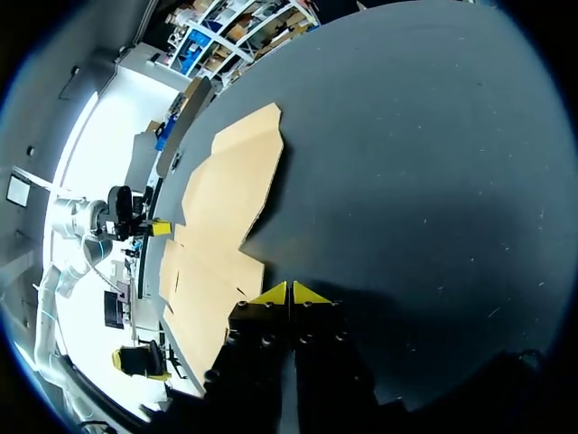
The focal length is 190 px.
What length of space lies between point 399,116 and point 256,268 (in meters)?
0.167

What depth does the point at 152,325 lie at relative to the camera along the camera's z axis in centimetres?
242.8

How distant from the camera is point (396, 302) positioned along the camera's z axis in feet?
0.273

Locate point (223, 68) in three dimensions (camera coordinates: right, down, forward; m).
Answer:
(-1.252, -2.769, 2.570)

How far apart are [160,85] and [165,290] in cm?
381.1

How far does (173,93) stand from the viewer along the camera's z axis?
244.2cm

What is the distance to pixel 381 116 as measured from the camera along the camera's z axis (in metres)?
0.116

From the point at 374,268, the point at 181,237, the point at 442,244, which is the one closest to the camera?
the point at 442,244

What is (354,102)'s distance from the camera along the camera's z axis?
0.137m

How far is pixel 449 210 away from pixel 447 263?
2.8 cm

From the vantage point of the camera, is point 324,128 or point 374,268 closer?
point 374,268

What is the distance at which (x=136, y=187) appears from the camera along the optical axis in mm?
2241

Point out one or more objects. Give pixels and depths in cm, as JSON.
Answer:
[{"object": "box", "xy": [227, 200], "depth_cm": 22.5}]

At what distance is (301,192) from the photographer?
0.150 metres

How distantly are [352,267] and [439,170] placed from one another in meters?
0.079

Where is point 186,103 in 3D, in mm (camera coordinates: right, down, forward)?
(-1131, -1232, 1565)

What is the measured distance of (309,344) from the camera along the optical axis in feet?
0.195

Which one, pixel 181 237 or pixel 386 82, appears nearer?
pixel 386 82
